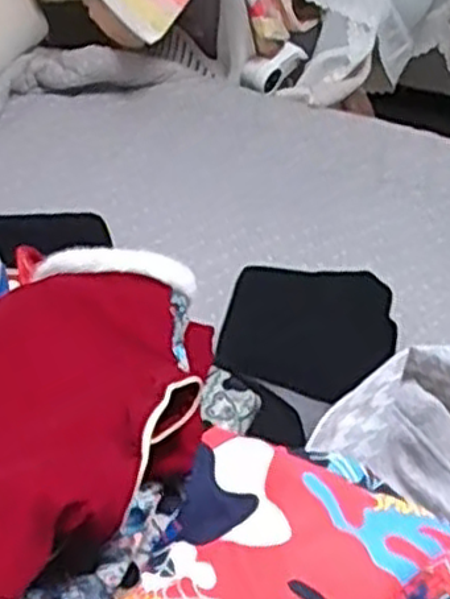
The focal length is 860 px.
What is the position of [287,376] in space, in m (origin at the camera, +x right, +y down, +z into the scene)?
(0.095, 0.118, 1.356)

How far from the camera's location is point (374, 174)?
1.74 meters

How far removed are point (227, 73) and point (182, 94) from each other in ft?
0.52

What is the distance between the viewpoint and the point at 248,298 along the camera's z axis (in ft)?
4.77

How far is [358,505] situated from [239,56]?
5.091 feet

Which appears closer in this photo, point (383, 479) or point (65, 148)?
point (383, 479)

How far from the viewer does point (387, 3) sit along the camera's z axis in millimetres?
2053

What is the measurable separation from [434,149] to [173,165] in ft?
1.83

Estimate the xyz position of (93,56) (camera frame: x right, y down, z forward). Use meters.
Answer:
(-0.283, -0.523, 1.795)

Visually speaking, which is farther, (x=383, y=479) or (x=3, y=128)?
(x=3, y=128)

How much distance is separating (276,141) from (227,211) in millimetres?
271

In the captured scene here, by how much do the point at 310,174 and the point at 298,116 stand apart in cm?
20.4

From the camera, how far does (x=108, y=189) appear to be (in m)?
1.60

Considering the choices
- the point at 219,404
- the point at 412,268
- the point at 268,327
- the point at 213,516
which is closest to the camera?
the point at 213,516

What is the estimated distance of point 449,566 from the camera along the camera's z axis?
0.51 meters

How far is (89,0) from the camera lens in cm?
182.4

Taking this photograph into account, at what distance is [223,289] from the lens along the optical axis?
4.791 ft

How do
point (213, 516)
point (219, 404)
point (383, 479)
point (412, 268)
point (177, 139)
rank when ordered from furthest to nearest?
point (177, 139) > point (412, 268) > point (219, 404) > point (383, 479) > point (213, 516)

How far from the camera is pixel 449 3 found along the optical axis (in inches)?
83.45

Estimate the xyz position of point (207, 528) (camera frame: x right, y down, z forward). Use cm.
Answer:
(-1.1, 14.0, 54.4)

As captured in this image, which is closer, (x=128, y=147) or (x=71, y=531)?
(x=71, y=531)

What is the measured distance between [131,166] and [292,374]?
567mm

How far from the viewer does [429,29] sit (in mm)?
2154
